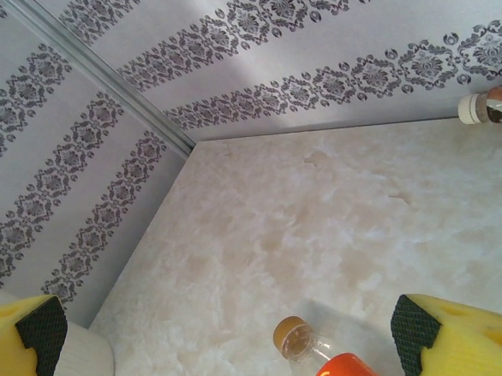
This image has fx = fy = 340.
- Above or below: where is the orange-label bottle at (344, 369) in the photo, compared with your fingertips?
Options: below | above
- below
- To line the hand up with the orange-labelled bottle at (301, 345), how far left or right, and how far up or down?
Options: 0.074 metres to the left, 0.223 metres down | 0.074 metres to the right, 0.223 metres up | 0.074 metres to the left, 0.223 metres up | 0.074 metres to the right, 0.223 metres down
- 0.074 metres to the right, 0.223 metres down
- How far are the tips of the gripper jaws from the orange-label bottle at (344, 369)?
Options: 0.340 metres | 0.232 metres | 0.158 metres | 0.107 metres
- 0.232 metres
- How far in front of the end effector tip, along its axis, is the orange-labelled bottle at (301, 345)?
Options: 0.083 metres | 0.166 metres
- 0.166 metres
